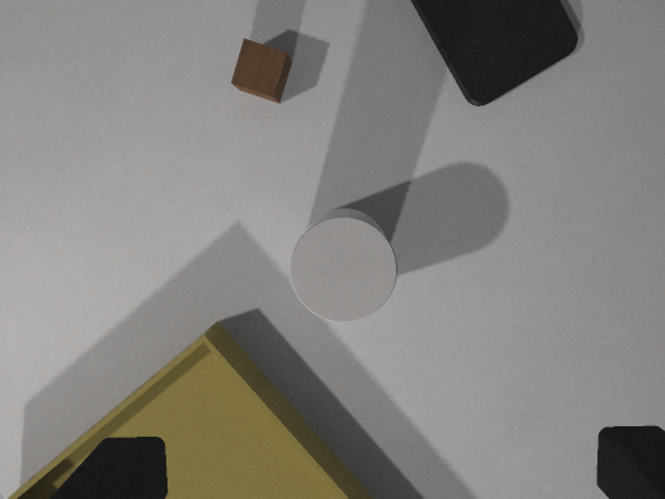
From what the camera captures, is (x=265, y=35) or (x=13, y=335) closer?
(x=265, y=35)

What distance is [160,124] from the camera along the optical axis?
345 mm

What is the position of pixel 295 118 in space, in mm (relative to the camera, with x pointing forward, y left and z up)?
(341, 24, 86)

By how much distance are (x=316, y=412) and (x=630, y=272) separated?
0.234 m

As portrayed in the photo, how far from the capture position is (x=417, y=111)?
338 mm

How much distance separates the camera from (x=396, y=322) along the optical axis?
0.357 m

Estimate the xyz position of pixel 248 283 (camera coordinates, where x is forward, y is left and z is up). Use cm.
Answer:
(35.7, 5.7, -2.4)

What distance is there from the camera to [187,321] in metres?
0.362

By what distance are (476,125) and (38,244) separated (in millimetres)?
307

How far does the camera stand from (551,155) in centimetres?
33.9

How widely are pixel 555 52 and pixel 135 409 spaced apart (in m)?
0.367

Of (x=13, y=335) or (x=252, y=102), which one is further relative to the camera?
(x=13, y=335)

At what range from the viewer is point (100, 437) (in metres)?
0.372

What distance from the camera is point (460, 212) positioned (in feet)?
1.135

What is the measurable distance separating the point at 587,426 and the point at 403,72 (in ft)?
0.898

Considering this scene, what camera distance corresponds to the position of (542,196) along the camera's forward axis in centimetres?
34.3

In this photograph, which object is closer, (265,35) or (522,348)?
(265,35)
